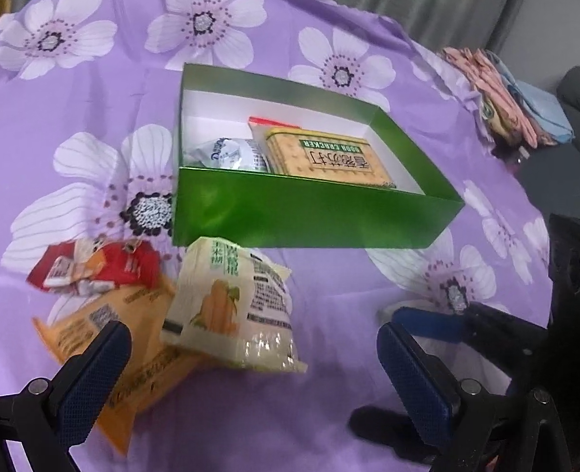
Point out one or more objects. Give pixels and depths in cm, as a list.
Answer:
- cracker pack (325, 158): 21.6 cm
- green box (305, 210): 20.9 cm
- red packet (98, 269): 13.5 cm
- orange packet (149, 350): 11.8 cm
- cream packet (231, 307): 14.4 cm
- purple floral tabletop (16, 158): 18.0 cm

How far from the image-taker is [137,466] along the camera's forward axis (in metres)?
0.10

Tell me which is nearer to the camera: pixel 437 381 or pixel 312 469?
pixel 437 381

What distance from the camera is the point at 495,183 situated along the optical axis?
0.67 meters

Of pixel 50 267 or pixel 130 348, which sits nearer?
pixel 130 348

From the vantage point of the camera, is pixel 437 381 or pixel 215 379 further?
pixel 215 379

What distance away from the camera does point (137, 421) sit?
114mm

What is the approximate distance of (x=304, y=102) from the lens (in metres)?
0.35

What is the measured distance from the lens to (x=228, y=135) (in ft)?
1.05

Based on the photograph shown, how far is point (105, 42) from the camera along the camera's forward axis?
37.3 centimetres

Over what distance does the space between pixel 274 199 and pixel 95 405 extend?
6.10 inches

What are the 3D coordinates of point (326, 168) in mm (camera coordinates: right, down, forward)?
(27, -49, 211)

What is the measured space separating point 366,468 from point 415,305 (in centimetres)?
14.9

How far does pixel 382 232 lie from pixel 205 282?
16.9cm

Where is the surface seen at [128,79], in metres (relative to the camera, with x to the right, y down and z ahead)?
(-0.227, -0.230, 0.342)

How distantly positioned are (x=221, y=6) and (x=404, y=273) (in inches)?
20.78

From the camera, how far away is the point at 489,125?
664mm

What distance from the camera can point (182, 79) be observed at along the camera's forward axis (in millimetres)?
233
